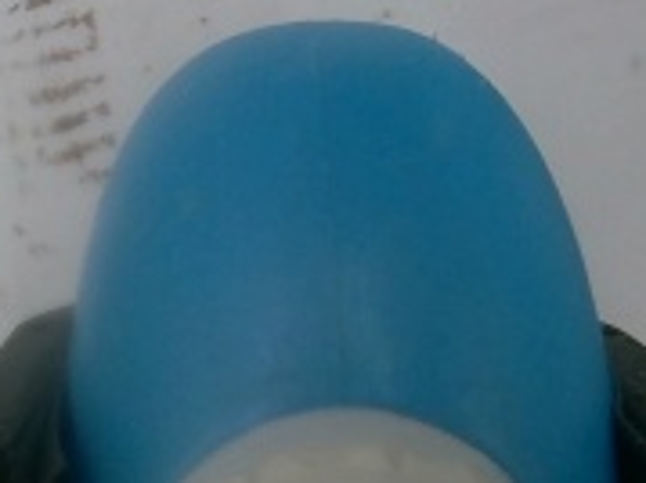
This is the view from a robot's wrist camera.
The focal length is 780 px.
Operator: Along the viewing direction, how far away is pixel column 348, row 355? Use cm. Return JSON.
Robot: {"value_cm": 7.4}
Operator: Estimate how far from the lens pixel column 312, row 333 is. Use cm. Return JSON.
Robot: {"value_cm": 7.5}
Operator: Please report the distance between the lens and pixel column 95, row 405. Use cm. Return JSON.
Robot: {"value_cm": 8.0}
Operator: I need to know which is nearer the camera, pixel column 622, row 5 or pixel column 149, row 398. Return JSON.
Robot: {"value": "pixel column 149, row 398"}
